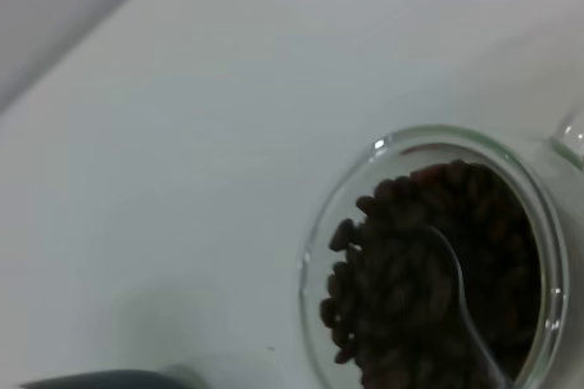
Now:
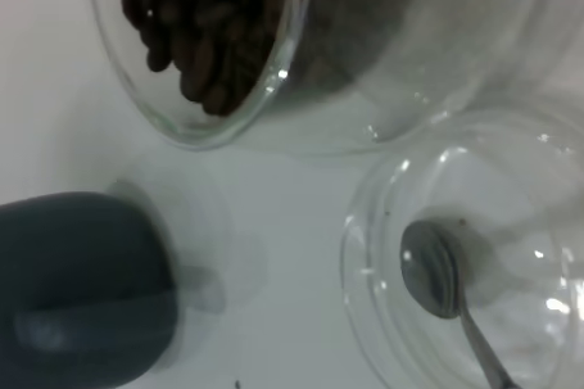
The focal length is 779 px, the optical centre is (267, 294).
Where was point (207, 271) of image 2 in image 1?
out of view
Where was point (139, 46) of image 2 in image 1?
[330, 344]
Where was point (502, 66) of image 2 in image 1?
out of view
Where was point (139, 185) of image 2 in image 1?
[203, 377]
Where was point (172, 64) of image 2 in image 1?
[353, 360]
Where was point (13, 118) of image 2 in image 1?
[72, 273]
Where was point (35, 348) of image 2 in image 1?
out of view
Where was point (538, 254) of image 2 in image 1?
out of view
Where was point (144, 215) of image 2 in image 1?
out of view
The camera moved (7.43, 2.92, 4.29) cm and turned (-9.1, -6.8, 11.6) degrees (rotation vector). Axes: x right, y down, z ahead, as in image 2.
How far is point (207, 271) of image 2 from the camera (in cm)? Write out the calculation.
Same point in image 1: out of view, so can't triangulate
Depth ~ 32.0 cm
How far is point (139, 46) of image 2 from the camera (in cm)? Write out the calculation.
Same point in image 1: (330, 344)
Lens distortion: small
Without the rotation = (330, 344) rotated by (9.1, 6.8, -11.6) degrees = (421, 197)
Parallax in x = 421 - 139 = 282 px
Pixels from centre = 421 - 267 = 154 px
Depth = (focal length * move right - pixels from centre * move ahead) / parallax = (779 * 7.43 - 154 * 4.29) / 282 = (5787.97 - 660.66) / 282 = 5127.31 / 282 = 18.2 cm
